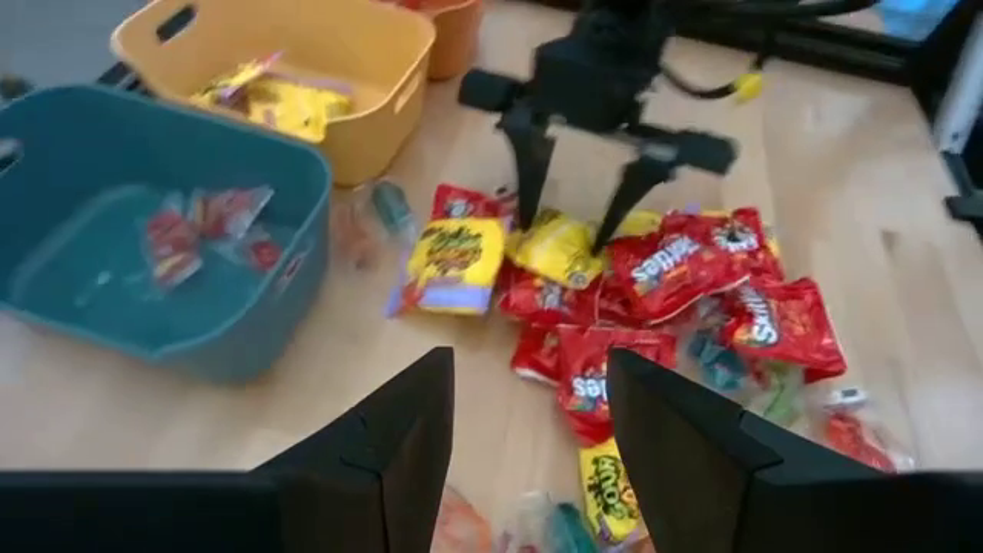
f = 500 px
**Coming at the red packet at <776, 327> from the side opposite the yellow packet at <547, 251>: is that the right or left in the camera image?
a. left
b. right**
b. right

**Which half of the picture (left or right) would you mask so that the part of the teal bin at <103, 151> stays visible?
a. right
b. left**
a. right

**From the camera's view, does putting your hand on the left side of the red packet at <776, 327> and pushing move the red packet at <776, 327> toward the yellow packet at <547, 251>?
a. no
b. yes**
a. no

